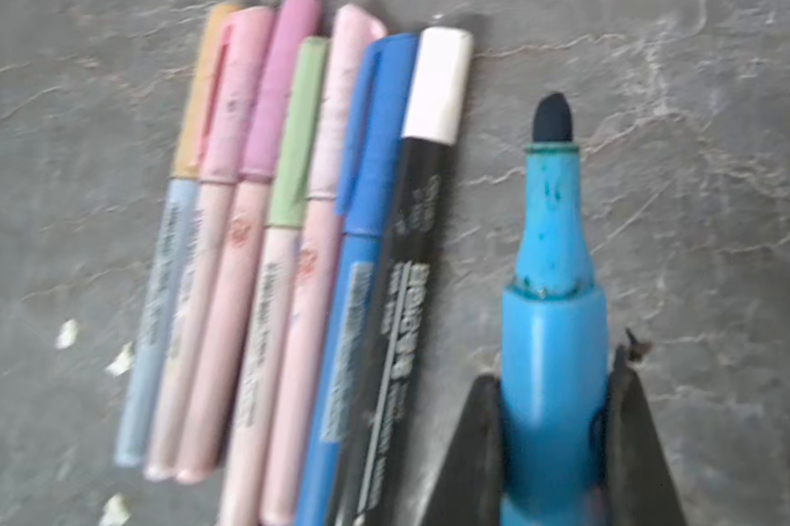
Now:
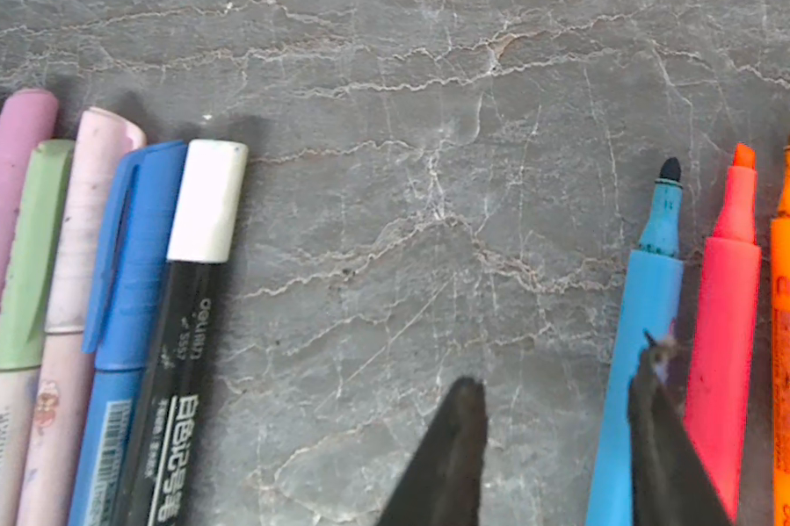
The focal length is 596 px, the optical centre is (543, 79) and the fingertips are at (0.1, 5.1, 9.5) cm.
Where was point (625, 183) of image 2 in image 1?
out of view
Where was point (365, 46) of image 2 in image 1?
out of view
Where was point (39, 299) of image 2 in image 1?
[302, 168]
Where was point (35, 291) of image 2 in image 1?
[300, 162]
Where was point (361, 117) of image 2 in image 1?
[579, 11]
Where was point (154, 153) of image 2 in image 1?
[393, 41]
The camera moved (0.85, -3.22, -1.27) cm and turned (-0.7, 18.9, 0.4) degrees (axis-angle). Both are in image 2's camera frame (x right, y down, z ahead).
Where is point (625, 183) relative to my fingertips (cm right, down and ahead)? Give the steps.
Same point in image 1: out of view, so can't triangulate
Depth ≈ 17.9 cm
Right of the camera ≈ 2.4 cm
Down from the camera ≈ 2.9 cm
Offset = (right, down, depth) - fingertips = (2.4, 2.9, 17.9) - (0.1, 5.1, 9.5) = (2.3, -2.2, 8.4) cm
Between the fingers? no
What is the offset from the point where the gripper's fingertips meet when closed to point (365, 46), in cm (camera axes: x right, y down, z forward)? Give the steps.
Same point in image 1: out of view, so can't triangulate
Depth ≈ 19.3 cm
Right of the camera = (x - centre x) · depth / focal length = (365 - 543) · 19.3 / 596 = -5.8 cm
Down from the camera = (y - centre y) · depth / focal length = (46 - 79) · 19.3 / 596 = -1.1 cm
Offset = (right, down, depth) - fingertips = (-5.8, -1.1, 19.3) - (0.1, 5.1, 9.5) = (-5.9, -6.2, 9.8) cm
Between the fingers? no
